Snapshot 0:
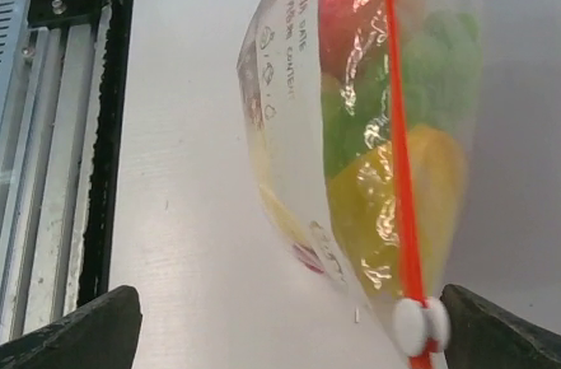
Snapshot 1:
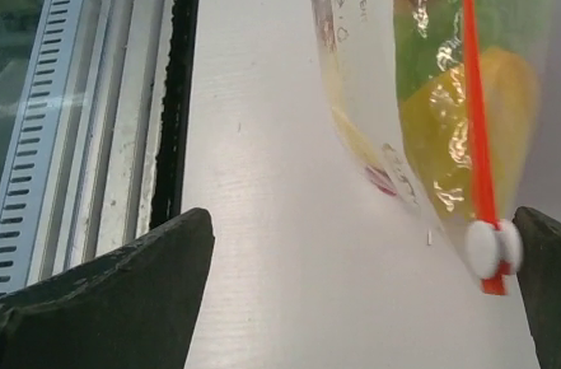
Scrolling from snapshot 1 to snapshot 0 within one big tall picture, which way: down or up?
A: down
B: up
B
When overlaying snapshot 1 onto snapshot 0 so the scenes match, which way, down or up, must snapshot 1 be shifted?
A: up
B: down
B
